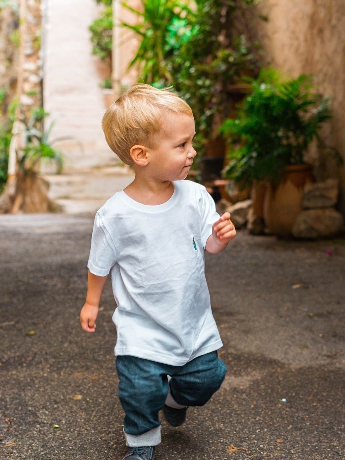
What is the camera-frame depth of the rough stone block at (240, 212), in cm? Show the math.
Edge pixels: (227, 212), (250, 199)
Actual span across the line of sight ≈ 28.8 cm
Span in pixels = √((250 - 227)² + (212 - 199)²) = 26 px
Focal length ≈ 570 px
Distance from the camera = focal length · actual span / span in pixels = 570 · 28.8 / 26 = 631.4 cm
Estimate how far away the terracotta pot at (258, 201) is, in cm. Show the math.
Edge pixels: (260, 181), (256, 216)
Actual span across the line of sight ≈ 36.7 cm
Span in pixels = √((260 - 256)² + (216 - 181)²) = 35 px
Distance from the camera = focal length · actual span / span in pixels = 570 · 36.7 / 35 = 597.7 cm
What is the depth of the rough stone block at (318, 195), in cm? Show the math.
Edge pixels: (303, 193), (338, 193)
Actual span across the line of sight ≈ 32.5 cm
Span in pixels = 338 - 303 = 35 px
Distance from the camera = focal length · actual span / span in pixels = 570 · 32.5 / 35 = 529.3 cm
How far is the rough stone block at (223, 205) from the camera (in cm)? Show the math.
Edge pixels: (217, 212), (228, 201)
Actual span across the line of sight ≈ 19.3 cm
Span in pixels = √((228 - 217)² + (212 - 201)²) = 16 px
Distance from the camera = focal length · actual span / span in pixels = 570 · 19.3 / 16 = 687.6 cm
